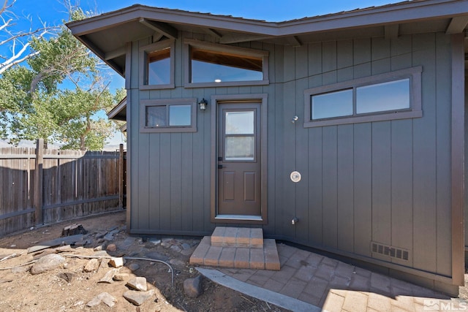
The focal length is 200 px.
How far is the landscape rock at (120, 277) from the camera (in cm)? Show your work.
Edge pixels: (112, 277), (128, 277)
Physical span ≈ 16.2 cm
Apparent span = 128 − 112 = 16 px
Depth = focal length × physical span ÷ apparent span = 200 × 16.2 ÷ 16 = 202.5 cm
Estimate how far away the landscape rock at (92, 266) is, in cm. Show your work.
Edge pixels: (84, 265), (99, 265)
Physical span ≈ 16.9 cm
Apparent span = 99 − 84 = 15 px
Depth = focal length × physical span ÷ apparent span = 200 × 16.9 ÷ 15 = 225.3 cm
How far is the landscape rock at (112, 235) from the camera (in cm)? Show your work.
Edge pixels: (116, 228), (106, 240)
Physical span ≈ 24.4 cm
Apparent span = √((116 − 106)² + (240 − 228)²) = 16 px
Depth = focal length × physical span ÷ apparent span = 200 × 24.4 ÷ 16 = 305.0 cm
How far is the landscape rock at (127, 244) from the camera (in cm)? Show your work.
Edge pixels: (117, 248), (135, 239)
Physical span ≈ 28.9 cm
Apparent span = √((135 − 117)² + (248 − 239)²) = 20 px
Depth = focal length × physical span ÷ apparent span = 200 × 28.9 ÷ 20 = 289.0 cm
